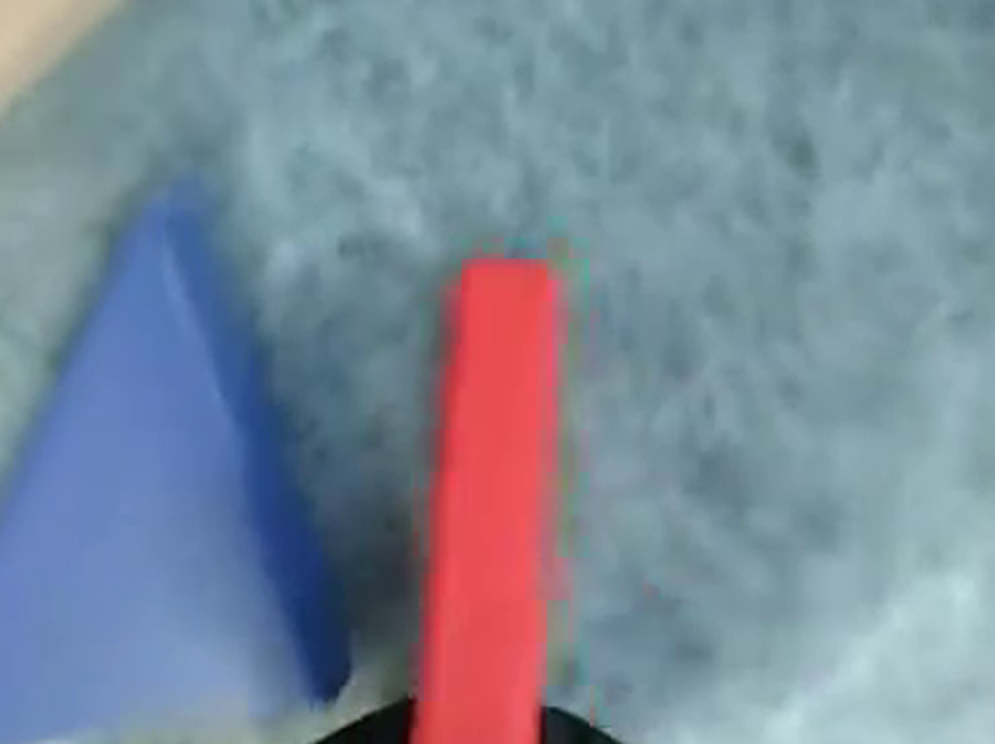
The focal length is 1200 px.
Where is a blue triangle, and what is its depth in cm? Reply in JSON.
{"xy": [145, 580], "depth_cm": 10.6}
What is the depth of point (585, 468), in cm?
10.8
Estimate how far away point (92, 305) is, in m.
0.104
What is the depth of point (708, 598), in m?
0.113
